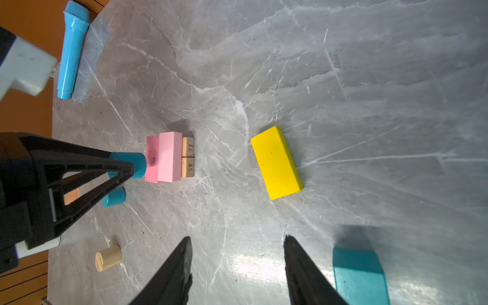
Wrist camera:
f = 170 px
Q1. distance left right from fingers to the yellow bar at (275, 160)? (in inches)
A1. right by 1.4 inches

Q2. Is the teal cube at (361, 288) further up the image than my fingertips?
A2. no

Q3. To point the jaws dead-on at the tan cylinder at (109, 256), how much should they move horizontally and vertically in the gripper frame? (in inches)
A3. left by 8.9 inches and down by 8.2 inches

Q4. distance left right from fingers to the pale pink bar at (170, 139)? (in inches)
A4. left by 3.3 inches

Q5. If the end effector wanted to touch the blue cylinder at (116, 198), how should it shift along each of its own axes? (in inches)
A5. left by 8.5 inches, down by 4.9 inches and forward by 6.9 inches

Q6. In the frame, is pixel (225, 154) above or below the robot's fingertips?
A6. above

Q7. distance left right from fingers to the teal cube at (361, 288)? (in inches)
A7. right by 3.2 inches

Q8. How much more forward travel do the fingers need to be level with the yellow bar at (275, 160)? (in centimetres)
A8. about 7.7 centimetres

